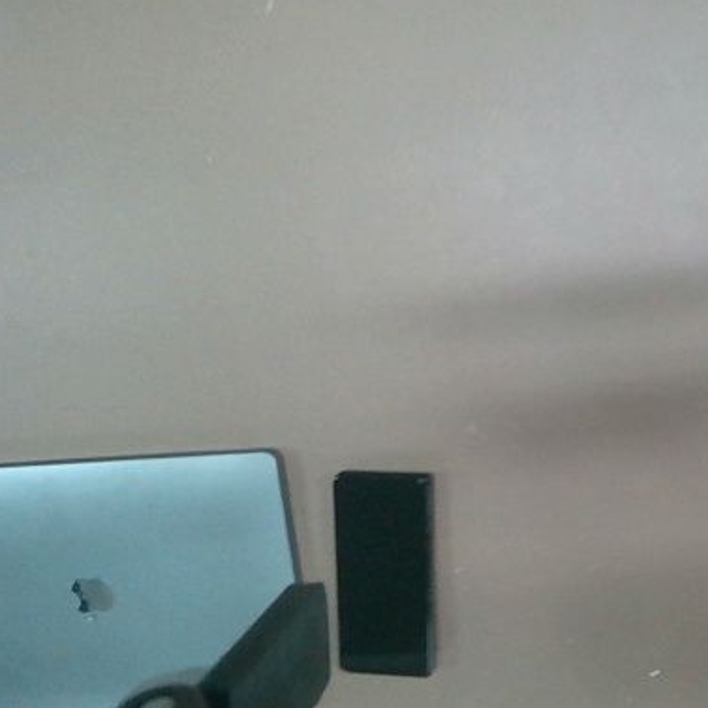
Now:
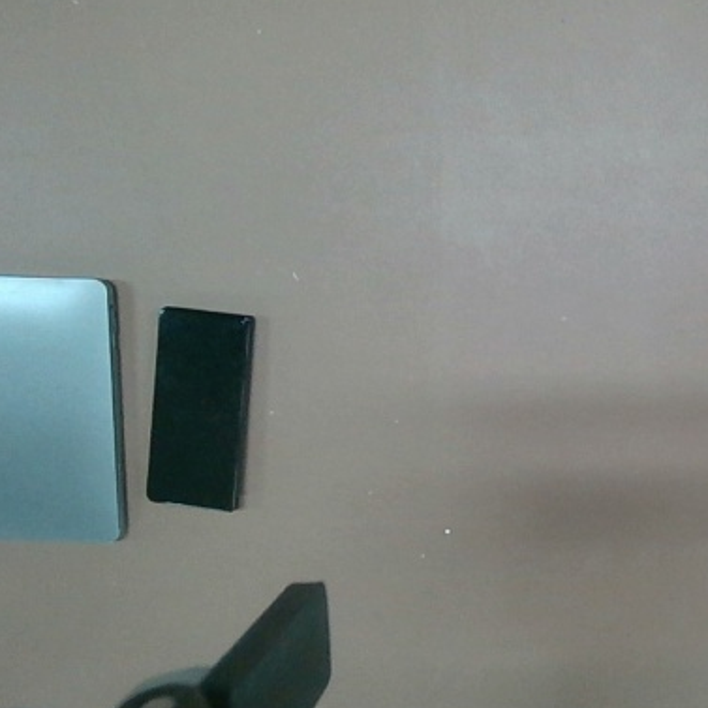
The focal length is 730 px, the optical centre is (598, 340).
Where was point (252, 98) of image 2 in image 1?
[410, 243]
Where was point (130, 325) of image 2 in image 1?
[301, 495]
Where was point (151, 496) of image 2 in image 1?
[345, 668]
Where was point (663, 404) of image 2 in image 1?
out of view
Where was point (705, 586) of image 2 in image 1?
out of view
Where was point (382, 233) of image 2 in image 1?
[563, 375]
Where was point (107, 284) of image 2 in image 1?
[276, 455]
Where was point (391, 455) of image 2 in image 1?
[590, 603]
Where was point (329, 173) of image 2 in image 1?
[501, 316]
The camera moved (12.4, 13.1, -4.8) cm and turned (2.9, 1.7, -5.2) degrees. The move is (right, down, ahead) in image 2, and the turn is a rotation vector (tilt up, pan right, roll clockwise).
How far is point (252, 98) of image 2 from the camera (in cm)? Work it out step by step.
In image 1: (410, 243)
Lens distortion: small
Corrected for the turn = (410, 243) rotated by (-2.9, -1.7, 5.2) degrees = (396, 262)
Disparity in y = 262 - 98 = 164 px
Pixels from centre = 262 - 340 = -78 px
Depth = (focal length × move down - pixels from centre × move ahead) / disparity = (730 × 13.1 - (-78) × (-4.8)) / 164 = (9563 - 374.4) / 164 = 9188.6 / 164 = 56.0 cm
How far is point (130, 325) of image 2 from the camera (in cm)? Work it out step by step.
In image 1: (301, 495)
Lens distortion: small
Corrected for the turn = (301, 495) rotated by (-2.9, -1.7, 5.2) degrees = (257, 507)
Disparity in y = 507 - 325 = 182 px
Pixels from centre = 507 - 340 = 167 px
Depth = (focal length × move down - pixels from centre × move ahead) / disparity = (730 × 13.1 - 167 × (-4.8)) / 182 = (9563 - (-801.6)) / 182 = 10364.6 / 182 = 56.9 cm
